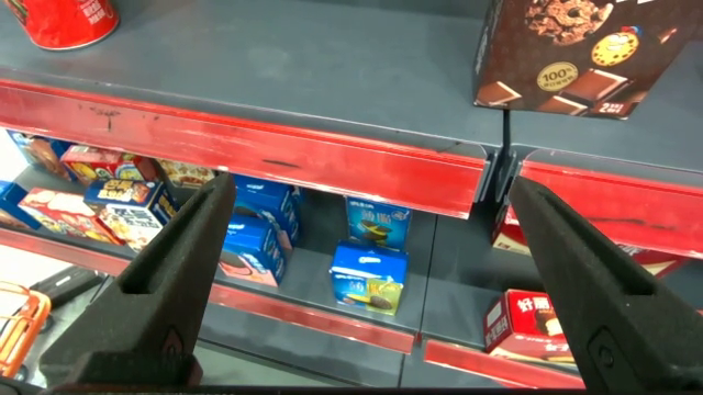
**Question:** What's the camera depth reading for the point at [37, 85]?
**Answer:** Maybe 10.4 in.

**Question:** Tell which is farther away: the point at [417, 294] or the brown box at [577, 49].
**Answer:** Looks like the point at [417, 294].

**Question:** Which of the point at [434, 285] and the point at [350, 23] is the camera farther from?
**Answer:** The point at [434, 285], it's more distant.

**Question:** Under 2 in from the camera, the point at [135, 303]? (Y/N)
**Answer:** N.

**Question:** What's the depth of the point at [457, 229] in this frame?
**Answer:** Roughly 24.9 in.

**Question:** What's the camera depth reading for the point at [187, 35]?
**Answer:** I'd estimate 11.5 in.

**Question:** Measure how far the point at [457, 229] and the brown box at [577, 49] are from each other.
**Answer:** The distance is about 18.6 in.

